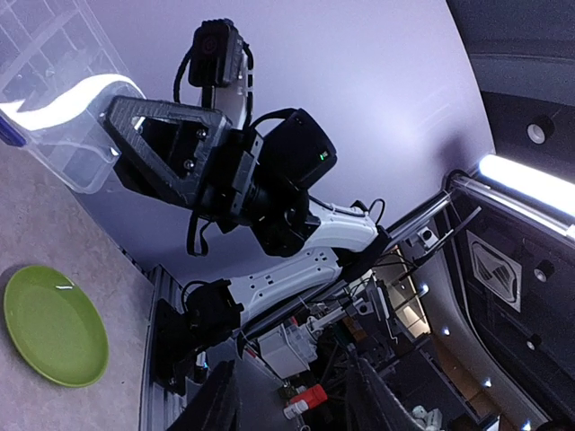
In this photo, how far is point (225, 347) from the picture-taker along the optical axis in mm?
695

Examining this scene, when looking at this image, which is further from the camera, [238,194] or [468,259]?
[468,259]

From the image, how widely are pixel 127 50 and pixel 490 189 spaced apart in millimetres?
841

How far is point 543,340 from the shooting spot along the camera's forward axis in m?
2.887

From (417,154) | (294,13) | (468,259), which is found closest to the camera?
(294,13)

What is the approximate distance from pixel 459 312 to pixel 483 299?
85.2 cm

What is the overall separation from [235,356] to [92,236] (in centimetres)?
44.0

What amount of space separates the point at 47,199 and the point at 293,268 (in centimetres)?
40.8

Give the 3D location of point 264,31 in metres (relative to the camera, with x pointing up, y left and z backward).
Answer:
(0.354, 0.046, -0.540)

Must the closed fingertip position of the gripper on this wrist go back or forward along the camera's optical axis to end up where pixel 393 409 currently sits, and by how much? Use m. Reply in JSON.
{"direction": "back", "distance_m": 0.032}

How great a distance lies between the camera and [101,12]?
438mm

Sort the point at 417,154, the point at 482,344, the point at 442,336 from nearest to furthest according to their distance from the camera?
the point at 417,154, the point at 482,344, the point at 442,336

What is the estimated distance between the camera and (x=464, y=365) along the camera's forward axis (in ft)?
16.534

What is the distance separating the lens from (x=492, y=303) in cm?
379.3

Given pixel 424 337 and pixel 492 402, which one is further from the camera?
pixel 492 402

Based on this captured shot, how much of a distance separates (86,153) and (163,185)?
52mm

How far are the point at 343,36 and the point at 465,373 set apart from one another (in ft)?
21.519

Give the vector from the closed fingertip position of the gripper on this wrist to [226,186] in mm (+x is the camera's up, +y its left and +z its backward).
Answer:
(70, 41, -106)

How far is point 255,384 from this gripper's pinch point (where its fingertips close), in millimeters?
705

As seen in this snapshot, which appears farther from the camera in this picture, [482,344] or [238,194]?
[482,344]

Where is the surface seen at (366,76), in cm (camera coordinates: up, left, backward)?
(30.0, -16.7, -62.7)

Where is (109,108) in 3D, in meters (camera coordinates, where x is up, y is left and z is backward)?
(0.054, 0.090, -0.136)

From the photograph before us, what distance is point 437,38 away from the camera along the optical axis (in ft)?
2.060

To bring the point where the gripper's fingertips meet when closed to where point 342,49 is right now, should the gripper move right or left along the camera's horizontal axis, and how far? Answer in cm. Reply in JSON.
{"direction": "right", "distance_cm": 11.1}

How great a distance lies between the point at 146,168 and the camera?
0.164 metres

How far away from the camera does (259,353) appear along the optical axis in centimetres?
86.4

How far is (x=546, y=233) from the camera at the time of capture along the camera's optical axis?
493 mm
